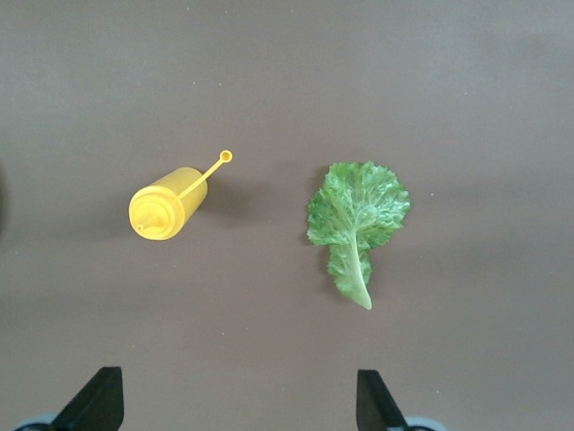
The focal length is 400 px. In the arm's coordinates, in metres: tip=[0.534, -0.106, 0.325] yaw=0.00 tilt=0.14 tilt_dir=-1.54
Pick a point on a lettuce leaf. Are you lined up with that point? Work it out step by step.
Lettuce leaf: pixel (360, 205)
Spot straight below the gripper: (257, 215)
Offset right in the image: about 0.119 m
Offset up in the image: about 0.014 m
Image right, in the arm's axes = (cos(yaw), sin(yaw)) = (cos(0.00), sin(0.00)) = (1.000, 0.000)
Image up, in the arm's axes = (-sin(yaw), cos(yaw)) = (0.000, 1.000)
Move = offset right * image right + offset up * image up = 0.119 * (1.000, 0.000) + 0.014 * (0.000, 1.000) = (0.119, 0.014) m
New position = tip + move = (0.534, -0.106) + (0.119, 0.014) = (0.653, -0.092) m
Length of the move = sqrt(0.119^2 + 0.014^2) = 0.120 m
Lined up (within 0.02 m)? 0.120 >= 0.02, so no
